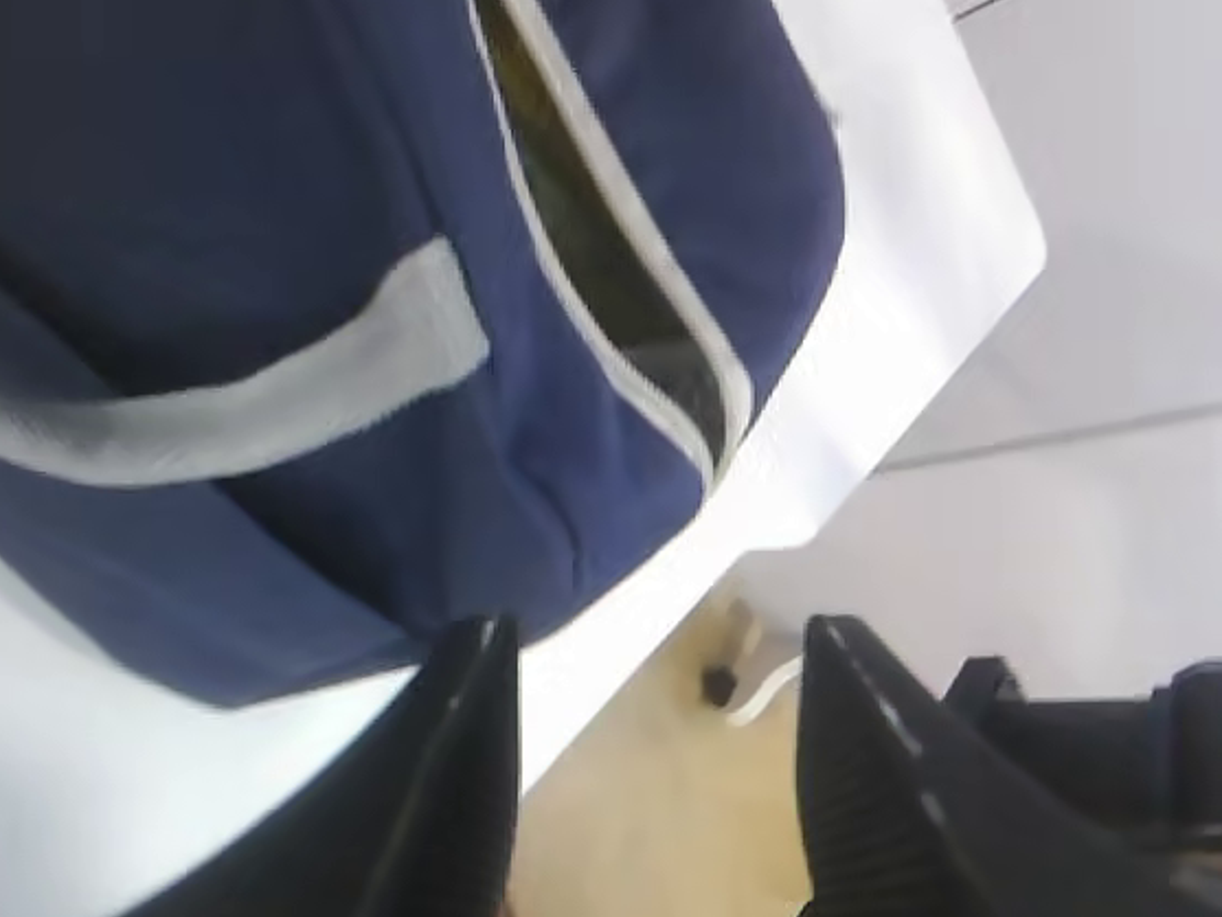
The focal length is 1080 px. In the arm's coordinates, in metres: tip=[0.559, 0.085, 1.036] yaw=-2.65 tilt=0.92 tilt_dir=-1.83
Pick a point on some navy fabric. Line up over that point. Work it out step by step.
Navy fabric: at (240, 209)
Going straight down, the gripper lands at: (44, 700)
Offset right in the picture ≈ -0.025 m, ignoring height (the point only appears right of the landing spot because of the viewpoint)
Offset up in the picture ≈ 0.080 m
Picture right, in the arm's axes = (cos(yaw), sin(yaw)) = (cos(-2.65), sin(-2.65)) = (-0.882, -0.472)
Picture up, in the arm's axes = (-sin(yaw), cos(yaw)) = (0.472, -0.882)
Move = offset right × picture right + offset up × picture up = -0.025 × (-0.882, -0.472) + 0.080 × (0.472, -0.882) = (0.060, -0.059) m
Goal = tip + move = (0.559, 0.085) + (0.060, -0.059) = (0.619, 0.026) m
Length of the move = √(0.060² + (-0.059)²) = 0.084 m
Lined up before moving (within 0.02 m)? 0.084 ≥ 0.02, so no
